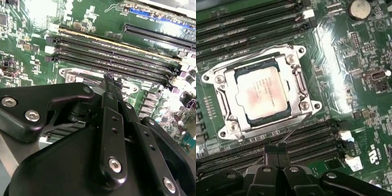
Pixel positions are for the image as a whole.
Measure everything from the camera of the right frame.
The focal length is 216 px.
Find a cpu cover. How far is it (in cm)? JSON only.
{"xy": [295, 79], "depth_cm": 20.2}
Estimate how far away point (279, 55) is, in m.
0.203
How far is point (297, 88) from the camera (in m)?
0.202
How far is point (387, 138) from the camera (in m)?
0.212
